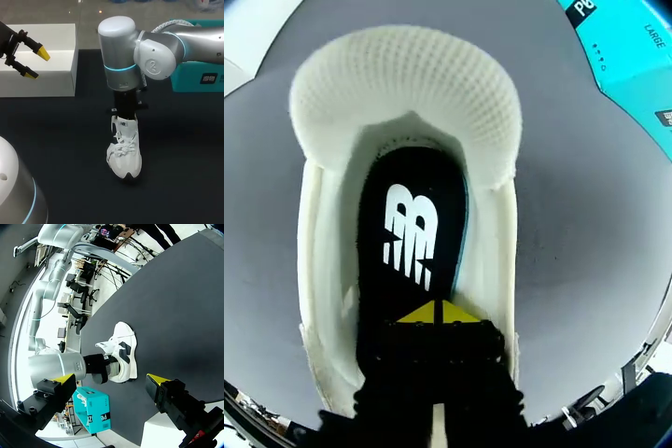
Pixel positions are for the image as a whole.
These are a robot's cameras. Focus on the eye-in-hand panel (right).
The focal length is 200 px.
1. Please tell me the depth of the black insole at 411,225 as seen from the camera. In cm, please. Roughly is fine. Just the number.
11
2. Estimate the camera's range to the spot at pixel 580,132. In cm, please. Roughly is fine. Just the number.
15
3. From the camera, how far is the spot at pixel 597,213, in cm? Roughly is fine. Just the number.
17
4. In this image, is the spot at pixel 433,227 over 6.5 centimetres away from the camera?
yes
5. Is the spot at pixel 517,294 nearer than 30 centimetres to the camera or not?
yes
